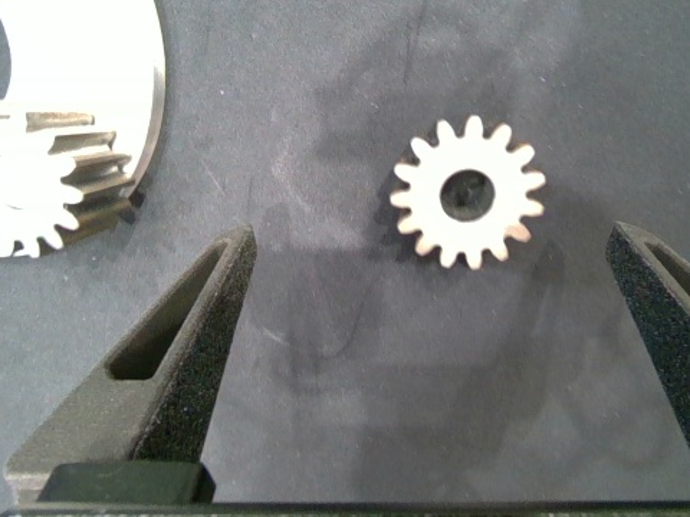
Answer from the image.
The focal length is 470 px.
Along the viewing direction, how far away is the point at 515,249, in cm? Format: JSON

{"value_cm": 15.1}

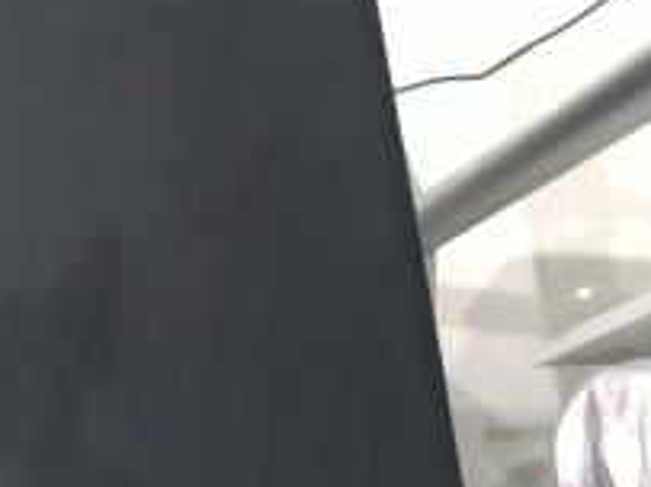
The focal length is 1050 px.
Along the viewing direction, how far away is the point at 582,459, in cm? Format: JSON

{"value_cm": 83.3}

